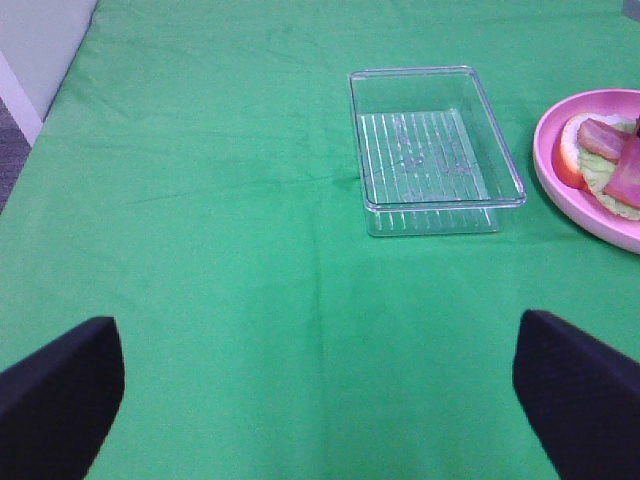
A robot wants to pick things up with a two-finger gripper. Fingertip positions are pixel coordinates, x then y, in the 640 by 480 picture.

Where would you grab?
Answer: [[460, 140], [505, 134]]

